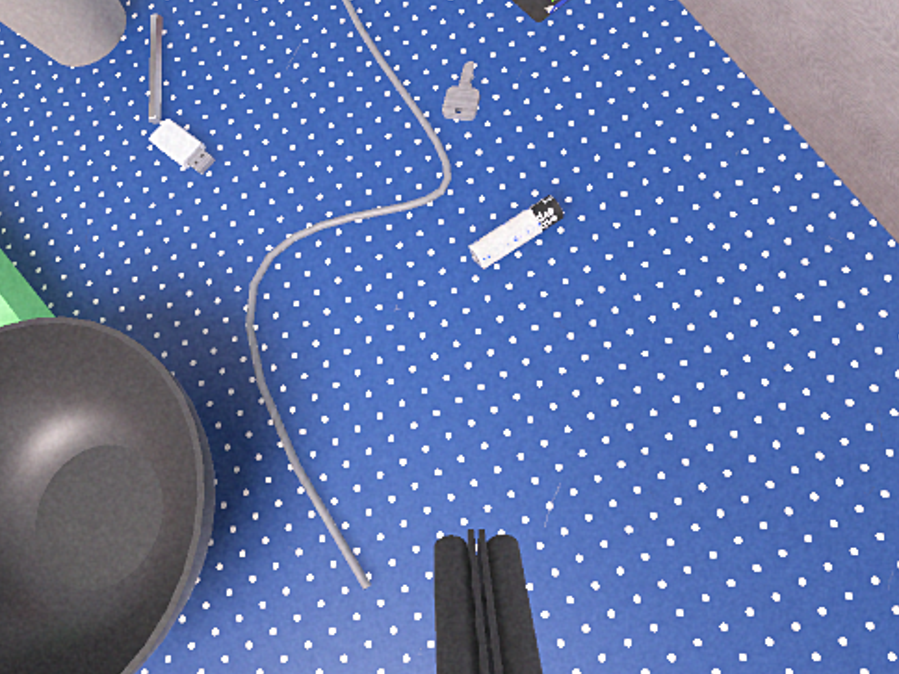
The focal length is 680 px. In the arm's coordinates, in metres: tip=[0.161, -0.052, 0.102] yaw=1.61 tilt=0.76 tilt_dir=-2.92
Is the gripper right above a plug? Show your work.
Plug: at (181, 147)
Going straight down, the gripper lands at: (519, 538)
Offset right in the image ≈ -0.186 m
Offset up in the image ≈ 0.223 m
Image right, in the arm's axes = (cos(yaw), sin(yaw)) = (cos(1.61), sin(1.61)) = (-0.039, 0.999)
Image up, in the arm's axes = (-sin(yaw), cos(yaw)) = (-0.999, -0.039)
Move = offset right × image right + offset up × image up = -0.186 × (-0.039, 0.999) + 0.223 × (-0.999, -0.039) = (-0.216, -0.195) m
New position = tip + move = (0.161, -0.052) + (-0.216, -0.195) = (-0.055, -0.247) m
Length of the move = √((-0.216)² + (-0.195)²) = 0.291 m
Lined up (within 0.02 m)? 0.291 ≥ 0.02, so no
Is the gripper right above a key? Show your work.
Key: at (461, 97)
Going straight down, the gripper lands at: (519, 538)
Offset right in the image ≈ -0.019 m
Offset up in the image ≈ 0.238 m
Image right, in the arm's axes = (cos(yaw), sin(yaw)) = (cos(1.61), sin(1.61)) = (-0.039, 0.999)
Image up, in the arm's axes = (-sin(yaw), cos(yaw)) = (-0.999, -0.039)
Move = offset right × image right + offset up × image up = -0.019 × (-0.039, 0.999) + 0.238 × (-0.999, -0.039) = (-0.237, -0.028) m
New position = tip + move = (0.161, -0.052) + (-0.237, -0.028) = (-0.076, -0.080) m
Length of the move = √((-0.237)² + (-0.028)²) = 0.239 m
Lined up (within 0.02 m)? 0.239 ≥ 0.02, so no
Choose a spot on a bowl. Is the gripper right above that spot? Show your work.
Bowl: at (21, 531)
Going straight down, the gripper lands at: (519, 538)
Offset right in the image ≈ -0.254 m
Offset up in the image ≈ 0.008 m
Image right, in the arm's axes = (cos(yaw), sin(yaw)) = (cos(1.61), sin(1.61)) = (-0.039, 0.999)
Image up, in the arm's axes = (-sin(yaw), cos(yaw)) = (-0.999, -0.039)
Move = offset right × image right + offset up × image up = -0.254 × (-0.039, 0.999) + 0.008 × (-0.999, -0.039) = (0.002, -0.254) m
New position = tip + move = (0.161, -0.052) + (0.002, -0.254) = (0.163, -0.306) m
Length of the move = √(0.002² + (-0.254)²) = 0.254 m
Lined up (within 0.02 m)? 0.254 ≥ 0.02, so no
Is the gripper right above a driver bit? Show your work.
Driver bit: at (155, 71)
Going straight down, the gripper lands at: (519, 538)
Offset right in the image ≈ -0.210 m
Offset up in the image ≈ 0.281 m
Image right, in the arm's axes = (cos(yaw), sin(yaw)) = (cos(1.61), sin(1.61)) = (-0.039, 0.999)
Image up, in the arm's axes = (-sin(yaw), cos(yaw)) = (-0.999, -0.039)
Move = offset right × image right + offset up × image up = -0.210 × (-0.039, 0.999) + 0.281 × (-0.999, -0.039) = (-0.273, -0.221) m
New position = tip + move = (0.161, -0.052) + (-0.273, -0.221) = (-0.112, -0.273) m
Length of the move = √((-0.273)² + (-0.221)²) = 0.351 m
Lined up (within 0.02 m)? 0.351 ≥ 0.02, so no
